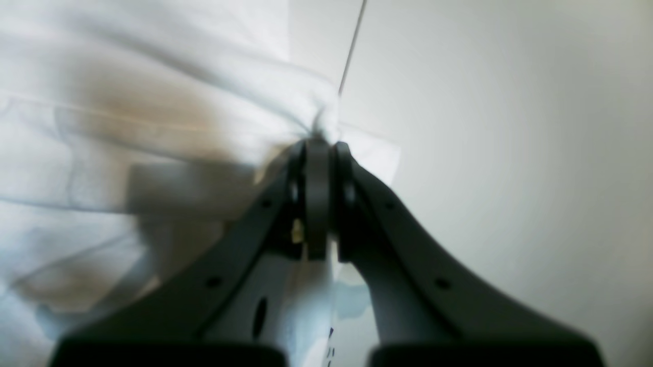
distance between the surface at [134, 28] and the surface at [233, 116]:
5.0 cm.
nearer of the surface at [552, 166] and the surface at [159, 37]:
The surface at [159, 37].
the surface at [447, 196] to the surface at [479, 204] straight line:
2.6 cm.
